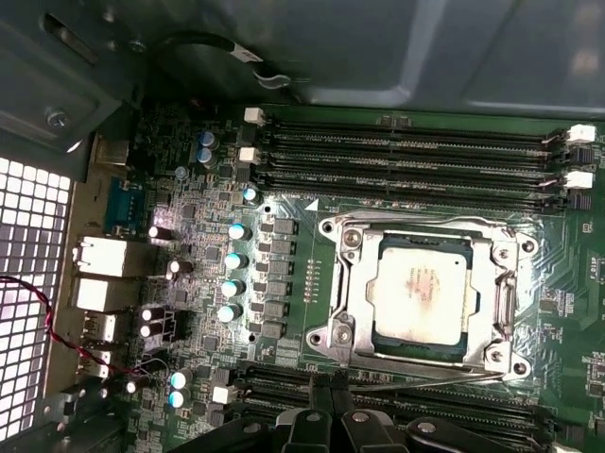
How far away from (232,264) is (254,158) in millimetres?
53

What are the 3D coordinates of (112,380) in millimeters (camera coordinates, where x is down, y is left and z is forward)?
(76, 96, 189)

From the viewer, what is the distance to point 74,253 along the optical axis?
174 mm

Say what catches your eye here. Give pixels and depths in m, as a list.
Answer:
- cpu cover [354, 274]: 0.179 m
- thin locking lever [442, 380]: 0.172 m

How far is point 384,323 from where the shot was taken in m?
0.173

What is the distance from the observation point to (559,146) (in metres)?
0.167

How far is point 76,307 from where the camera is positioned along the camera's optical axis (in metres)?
0.175

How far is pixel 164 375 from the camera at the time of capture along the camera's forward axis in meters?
0.194

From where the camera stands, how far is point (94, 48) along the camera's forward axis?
0.138 meters

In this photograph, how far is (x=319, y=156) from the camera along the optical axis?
0.192m

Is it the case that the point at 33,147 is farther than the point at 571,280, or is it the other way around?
the point at 571,280

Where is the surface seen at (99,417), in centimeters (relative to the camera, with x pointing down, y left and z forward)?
(9.5, 10.3, 19.0)

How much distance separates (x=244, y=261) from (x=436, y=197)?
0.100 m

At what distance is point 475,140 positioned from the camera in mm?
179

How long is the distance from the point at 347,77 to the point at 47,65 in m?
0.119

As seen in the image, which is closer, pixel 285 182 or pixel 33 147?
pixel 33 147

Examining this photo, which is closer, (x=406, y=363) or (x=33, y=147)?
(x=33, y=147)

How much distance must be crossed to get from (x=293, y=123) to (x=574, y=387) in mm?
181
